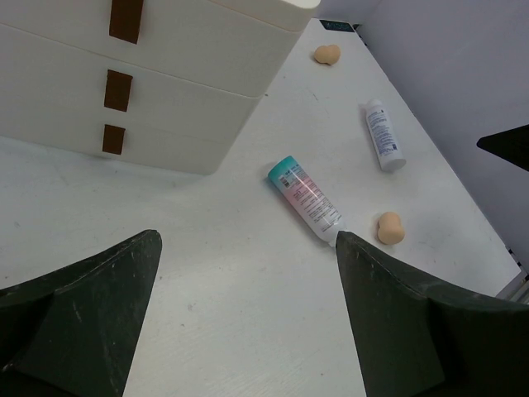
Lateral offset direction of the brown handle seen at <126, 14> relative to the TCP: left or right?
Left
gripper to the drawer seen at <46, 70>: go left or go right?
Left
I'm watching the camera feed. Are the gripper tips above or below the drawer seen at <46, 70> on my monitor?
Below
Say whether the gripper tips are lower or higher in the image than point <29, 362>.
Higher
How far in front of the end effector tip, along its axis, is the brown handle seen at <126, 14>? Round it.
About 0.17 m
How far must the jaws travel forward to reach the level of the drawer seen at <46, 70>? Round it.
About 0.17 m
